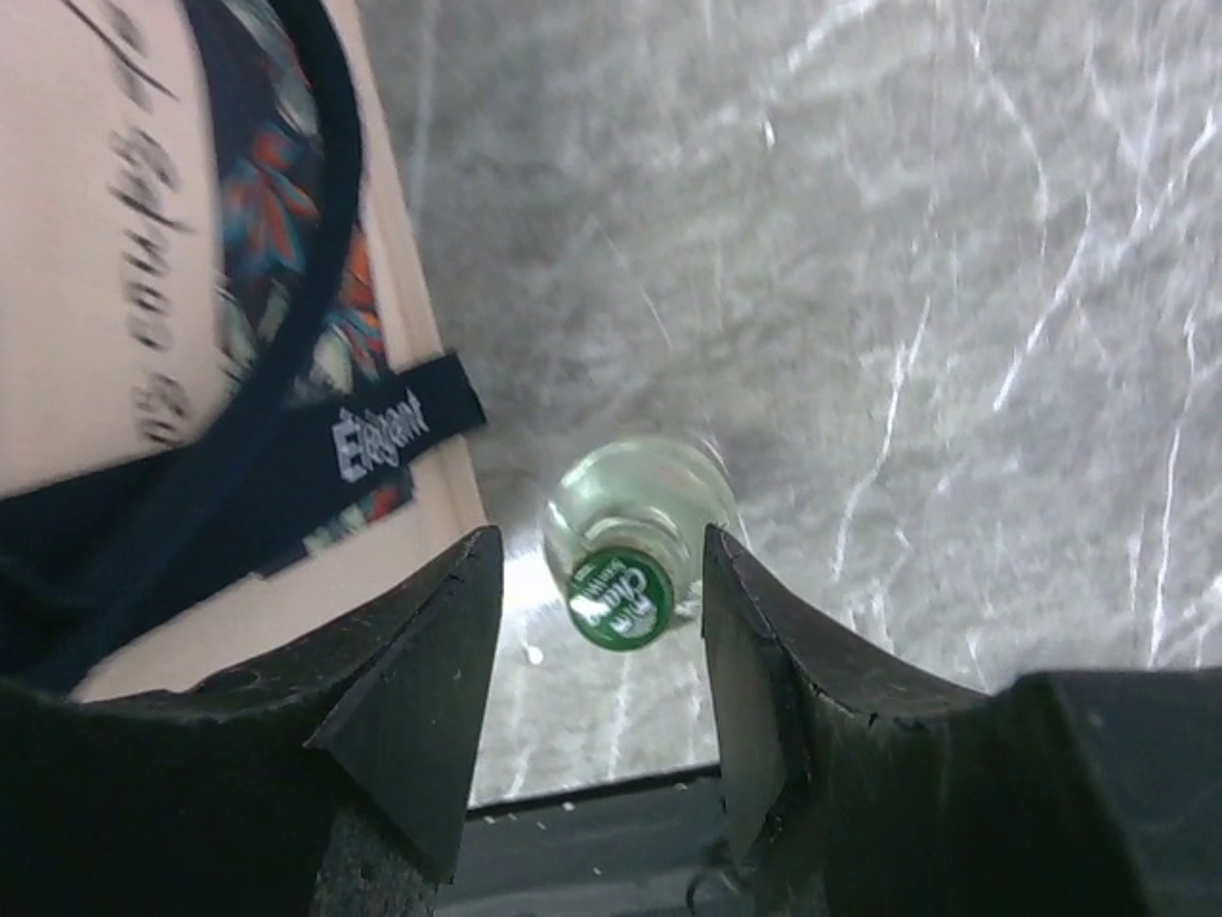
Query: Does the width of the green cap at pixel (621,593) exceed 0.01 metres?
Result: yes
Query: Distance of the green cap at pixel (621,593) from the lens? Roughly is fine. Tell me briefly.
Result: The distance between the lens and the green cap at pixel (621,593) is 7 inches.
